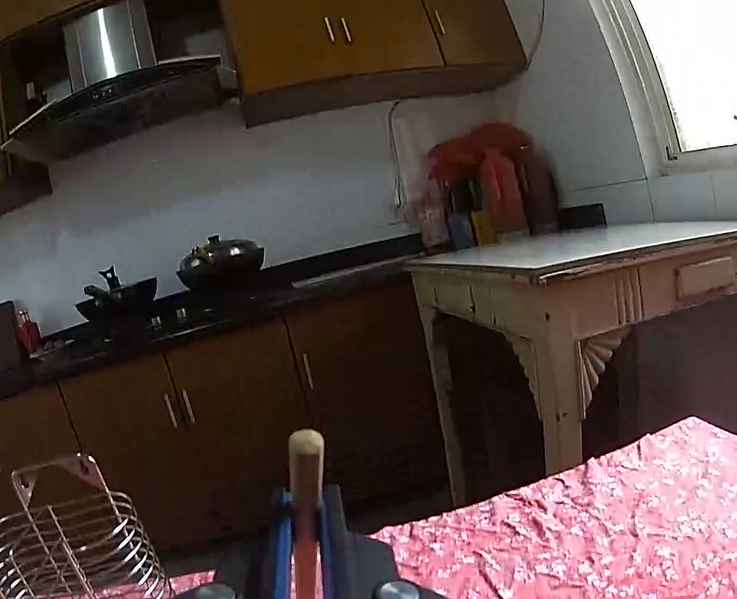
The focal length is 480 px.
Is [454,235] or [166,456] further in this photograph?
[454,235]

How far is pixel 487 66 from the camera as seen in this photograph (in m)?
1.713

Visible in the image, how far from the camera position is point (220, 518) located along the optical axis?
1406 mm

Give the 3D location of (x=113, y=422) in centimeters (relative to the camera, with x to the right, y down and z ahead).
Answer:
(-78.5, 36.2, 130.5)

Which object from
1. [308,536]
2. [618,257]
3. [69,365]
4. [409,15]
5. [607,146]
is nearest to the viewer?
[308,536]

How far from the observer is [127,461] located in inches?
52.03

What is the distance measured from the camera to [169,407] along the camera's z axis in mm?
1344

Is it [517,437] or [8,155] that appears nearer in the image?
[517,437]

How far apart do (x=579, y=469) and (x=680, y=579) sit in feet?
0.660

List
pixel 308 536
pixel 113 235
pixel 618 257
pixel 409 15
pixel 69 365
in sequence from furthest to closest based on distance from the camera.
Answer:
1. pixel 113 235
2. pixel 409 15
3. pixel 69 365
4. pixel 618 257
5. pixel 308 536

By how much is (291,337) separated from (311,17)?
3.813ft

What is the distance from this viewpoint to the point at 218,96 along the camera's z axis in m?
1.741

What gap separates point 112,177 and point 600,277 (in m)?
1.843

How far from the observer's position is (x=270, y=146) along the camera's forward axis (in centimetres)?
191.3

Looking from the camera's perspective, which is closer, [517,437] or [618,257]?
[618,257]

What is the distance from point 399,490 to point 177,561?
80.0 centimetres

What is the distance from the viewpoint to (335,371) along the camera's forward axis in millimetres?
1447

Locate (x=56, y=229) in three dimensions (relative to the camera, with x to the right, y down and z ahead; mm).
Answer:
(-1299, -353, 1737)

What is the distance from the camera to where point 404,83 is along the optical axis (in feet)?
5.862

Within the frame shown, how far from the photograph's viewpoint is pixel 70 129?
4.761ft

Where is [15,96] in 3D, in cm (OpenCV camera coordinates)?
(-135.5, -90.8, 144.1)

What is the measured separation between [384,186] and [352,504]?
127.3 cm

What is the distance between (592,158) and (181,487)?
1.810 m
